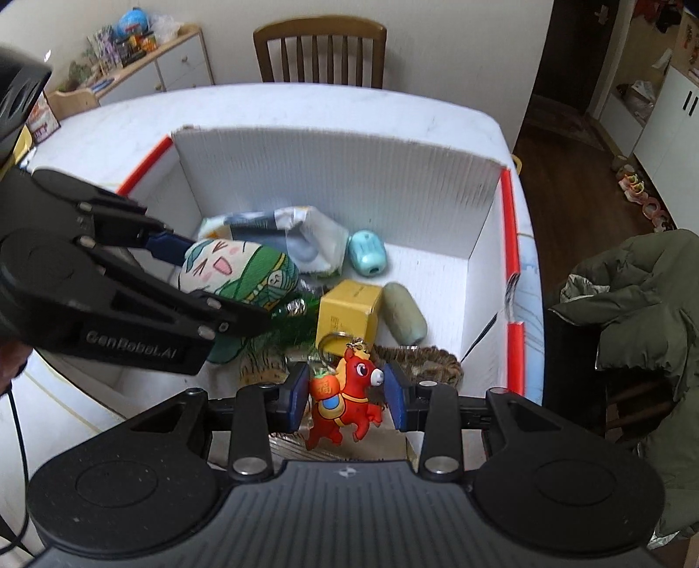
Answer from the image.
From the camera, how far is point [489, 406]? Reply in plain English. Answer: Point [489, 406] lies at roughly 8.4 centimeters from the camera.
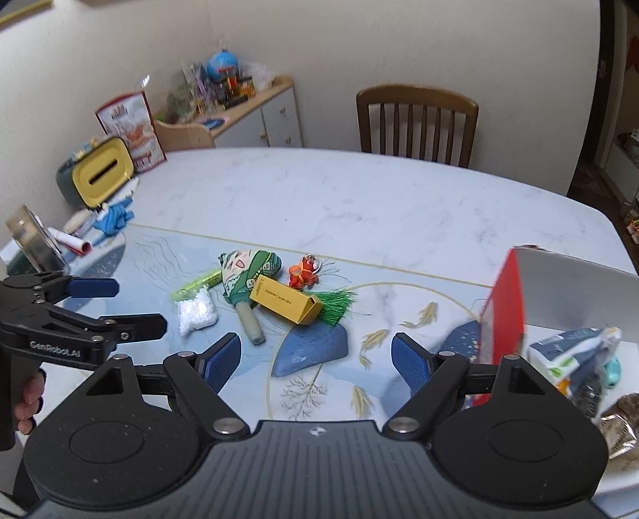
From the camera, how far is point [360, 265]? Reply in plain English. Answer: Point [360, 265] lies at roughly 38.6 centimeters from the camera.
